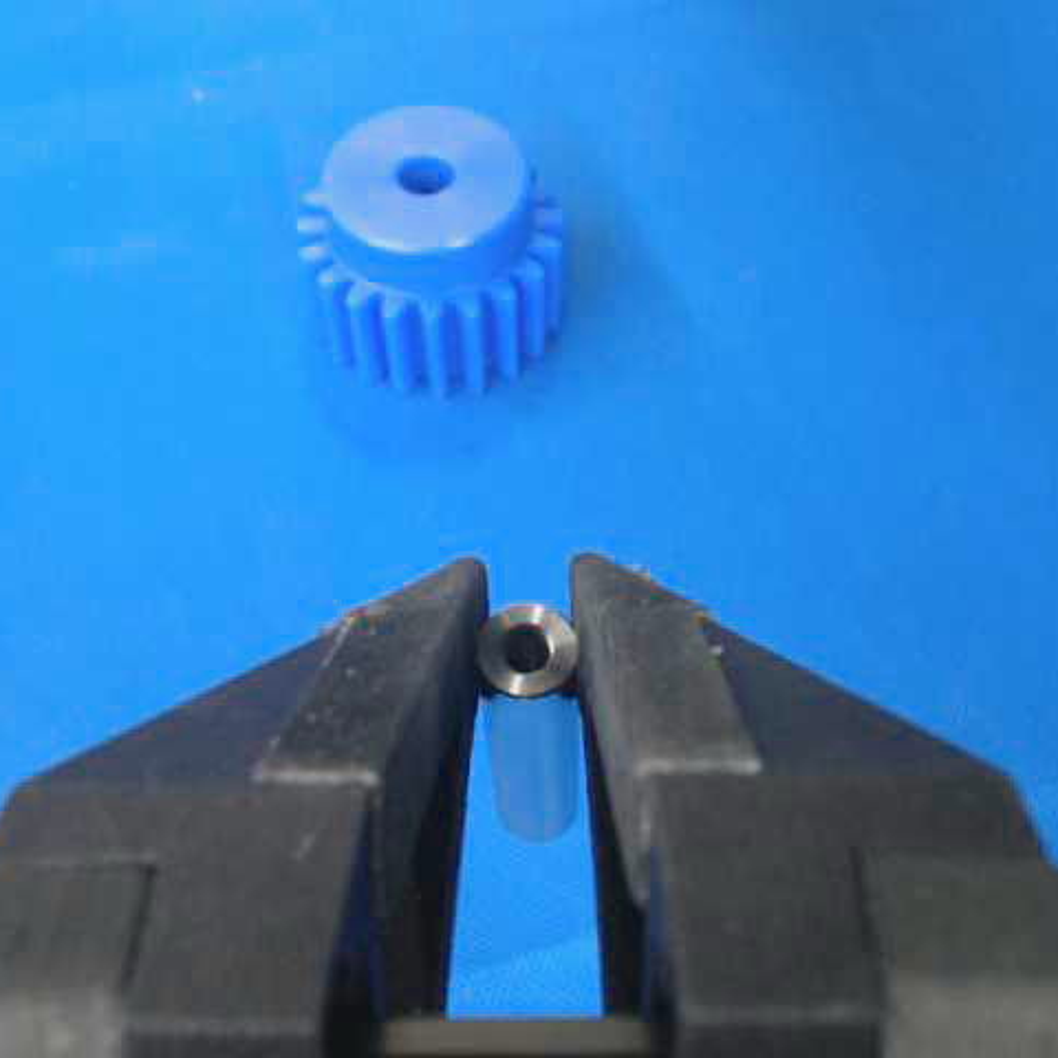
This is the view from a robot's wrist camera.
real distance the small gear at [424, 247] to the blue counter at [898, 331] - 0.124m
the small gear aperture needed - 0.061m
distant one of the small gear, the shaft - The small gear
